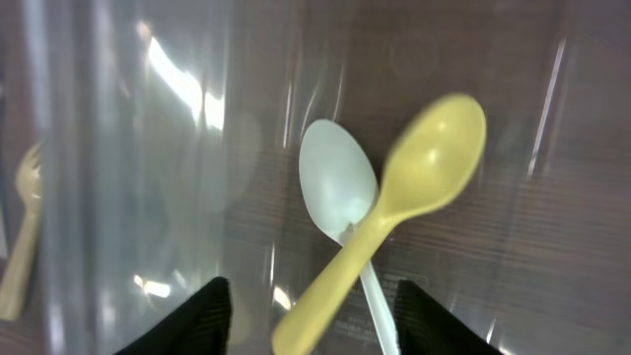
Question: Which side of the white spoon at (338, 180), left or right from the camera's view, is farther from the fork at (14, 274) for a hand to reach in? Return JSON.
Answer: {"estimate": "right"}

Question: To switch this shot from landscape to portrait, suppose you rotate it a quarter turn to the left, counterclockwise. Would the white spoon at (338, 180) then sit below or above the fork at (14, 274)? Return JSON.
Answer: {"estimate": "above"}

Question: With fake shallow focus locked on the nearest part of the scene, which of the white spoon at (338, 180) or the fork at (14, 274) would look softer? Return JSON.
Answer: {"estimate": "the fork"}

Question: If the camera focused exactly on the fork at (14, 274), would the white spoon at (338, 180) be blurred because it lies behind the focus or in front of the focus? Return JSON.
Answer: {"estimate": "in front of the focus"}

